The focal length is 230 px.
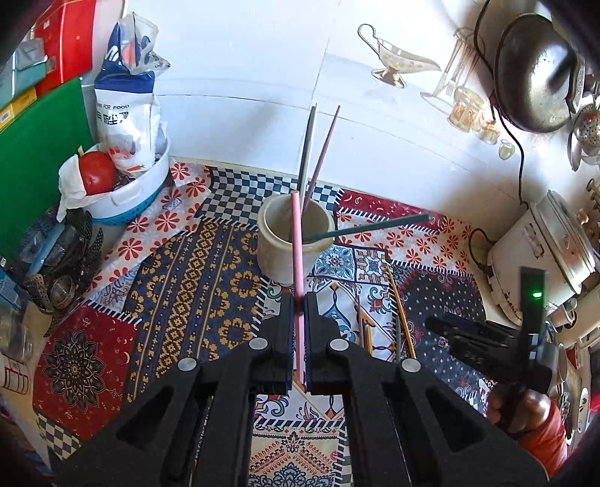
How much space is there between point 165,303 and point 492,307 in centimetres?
63.3

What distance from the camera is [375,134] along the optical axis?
329 millimetres

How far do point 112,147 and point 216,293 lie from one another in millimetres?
251

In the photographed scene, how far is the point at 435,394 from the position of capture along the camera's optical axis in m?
0.049

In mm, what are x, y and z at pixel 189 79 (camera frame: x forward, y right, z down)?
(262, -173, -252)

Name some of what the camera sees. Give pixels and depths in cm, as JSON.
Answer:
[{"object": "pink chopstick", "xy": [298, 240], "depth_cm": 13.6}]

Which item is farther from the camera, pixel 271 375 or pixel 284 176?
pixel 284 176

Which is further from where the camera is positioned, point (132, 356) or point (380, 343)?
point (380, 343)

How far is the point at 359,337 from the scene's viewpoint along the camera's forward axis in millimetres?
290

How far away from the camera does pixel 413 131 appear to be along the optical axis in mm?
313

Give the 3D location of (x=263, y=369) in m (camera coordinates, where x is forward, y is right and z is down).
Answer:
(0.069, -0.013, 0.044)

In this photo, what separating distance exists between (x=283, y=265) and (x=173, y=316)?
15.9 cm

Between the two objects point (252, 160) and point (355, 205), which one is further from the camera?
point (355, 205)

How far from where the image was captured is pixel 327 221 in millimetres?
279

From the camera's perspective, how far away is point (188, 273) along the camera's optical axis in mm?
294

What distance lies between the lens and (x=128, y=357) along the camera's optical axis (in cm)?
20.0

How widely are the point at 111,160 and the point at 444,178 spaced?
56.7 cm

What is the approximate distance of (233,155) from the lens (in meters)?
0.378
